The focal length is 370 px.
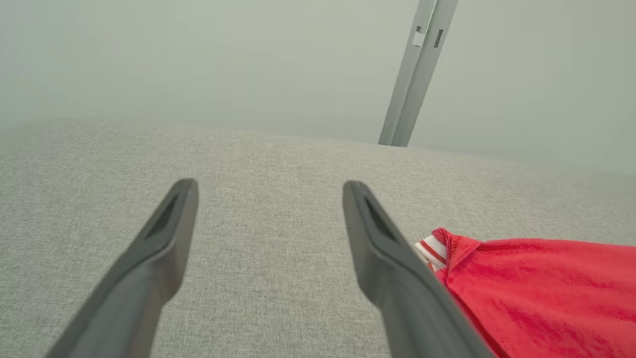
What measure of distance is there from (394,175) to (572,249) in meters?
0.180

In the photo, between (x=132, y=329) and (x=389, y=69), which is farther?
(x=389, y=69)

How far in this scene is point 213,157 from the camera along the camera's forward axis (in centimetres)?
38.7

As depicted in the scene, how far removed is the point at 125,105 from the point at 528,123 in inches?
34.62

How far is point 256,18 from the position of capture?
0.679 meters

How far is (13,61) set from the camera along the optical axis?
63.3 centimetres

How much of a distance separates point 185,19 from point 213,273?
1.913 ft

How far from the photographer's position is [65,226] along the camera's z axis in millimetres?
251

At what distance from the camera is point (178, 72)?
704 millimetres

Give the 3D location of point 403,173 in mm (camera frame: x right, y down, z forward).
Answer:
(95, -6, 438)

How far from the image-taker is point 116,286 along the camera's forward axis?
0.212ft

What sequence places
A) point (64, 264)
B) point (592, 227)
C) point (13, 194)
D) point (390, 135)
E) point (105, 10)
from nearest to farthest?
point (64, 264)
point (13, 194)
point (592, 227)
point (105, 10)
point (390, 135)

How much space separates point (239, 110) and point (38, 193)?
1.691ft

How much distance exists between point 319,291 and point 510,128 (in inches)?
30.47

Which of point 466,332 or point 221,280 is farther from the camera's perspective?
point 221,280

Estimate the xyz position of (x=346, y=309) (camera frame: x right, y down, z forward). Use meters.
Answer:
(0.018, 0.086, 0.247)

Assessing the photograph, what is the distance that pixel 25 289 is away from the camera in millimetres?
200

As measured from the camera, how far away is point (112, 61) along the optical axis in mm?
670

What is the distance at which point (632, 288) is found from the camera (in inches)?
10.32

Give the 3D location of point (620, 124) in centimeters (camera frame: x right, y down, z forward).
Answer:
(66.8, -12.2, 90.1)

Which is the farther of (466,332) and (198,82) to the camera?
(198,82)

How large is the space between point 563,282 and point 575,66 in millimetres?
732

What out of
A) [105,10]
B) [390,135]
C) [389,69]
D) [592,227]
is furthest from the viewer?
[390,135]
